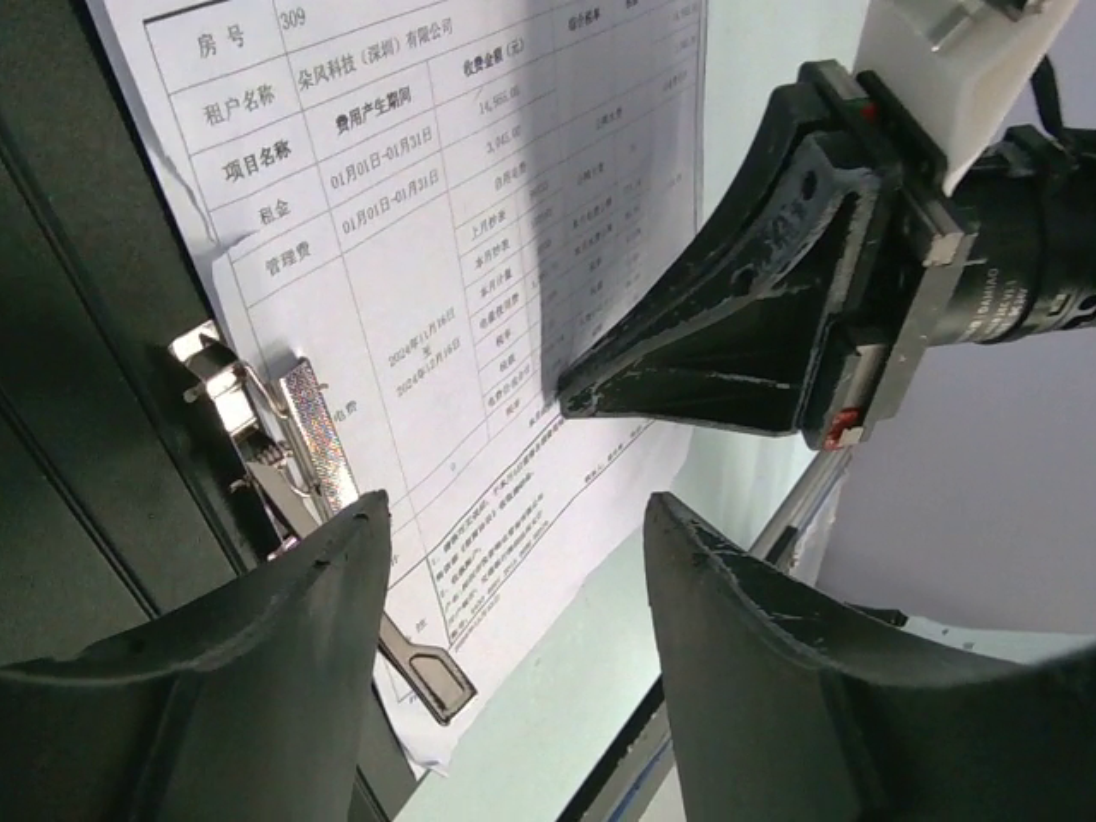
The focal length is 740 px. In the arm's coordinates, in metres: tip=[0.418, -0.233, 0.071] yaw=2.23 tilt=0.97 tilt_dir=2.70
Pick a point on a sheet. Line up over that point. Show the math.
Sheet: at (423, 154)
Going straight down, the gripper lands at: (335, 427)
Gap right in the image ≈ 0.035 m
Gap up in the image ≈ 0.059 m
Image right, in the arm's axes = (cos(yaw), sin(yaw)) = (cos(2.23), sin(2.23)) = (-0.612, 0.790)
Image up, in the arm's axes = (-sin(yaw), cos(yaw)) = (-0.790, -0.612)
Move = gap right × image right + gap up × image up = 0.035 × (-0.612, 0.790) + 0.059 × (-0.790, -0.612) = (-0.068, -0.008) m
New position = tip + move = (0.418, -0.233) + (-0.068, -0.008) = (0.350, -0.241) m
Length of the move = √((-0.068)² + (-0.008)²) = 0.068 m
Lined up already (within 0.02 m)? 0.068 ≥ 0.02, so no
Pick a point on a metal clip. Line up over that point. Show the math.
Metal clip: at (291, 454)
Going straight down, the gripper lands at: (335, 427)
Gap right in the image ≈ -0.014 m
Gap up in the image ≈ 0.000 m
Image right, in the arm's axes = (cos(yaw), sin(yaw)) = (cos(2.23), sin(2.23)) = (-0.612, 0.790)
Image up, in the arm's axes = (-sin(yaw), cos(yaw)) = (-0.790, -0.612)
Move = gap right × image right + gap up × image up = -0.014 × (-0.612, 0.790) + 0.000 × (-0.790, -0.612) = (0.009, -0.011) m
New position = tip + move = (0.418, -0.233) + (0.009, -0.011) = (0.427, -0.244) m
Length of the move = √(0.009² + (-0.011)²) = 0.014 m
Lined up already (within 0.02 m)? 0.014 < 0.02, so yes
